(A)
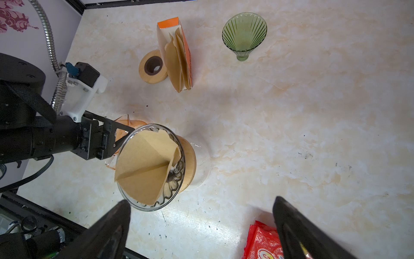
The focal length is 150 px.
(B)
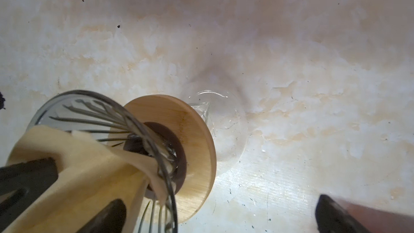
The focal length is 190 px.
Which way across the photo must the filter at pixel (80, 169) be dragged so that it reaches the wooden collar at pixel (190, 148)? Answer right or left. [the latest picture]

Right.

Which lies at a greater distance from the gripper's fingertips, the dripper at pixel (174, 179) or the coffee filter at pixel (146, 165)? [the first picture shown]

The coffee filter.

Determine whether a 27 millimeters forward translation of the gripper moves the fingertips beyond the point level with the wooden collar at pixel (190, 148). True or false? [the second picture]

False.

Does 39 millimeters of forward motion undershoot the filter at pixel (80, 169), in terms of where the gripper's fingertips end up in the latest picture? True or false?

False.

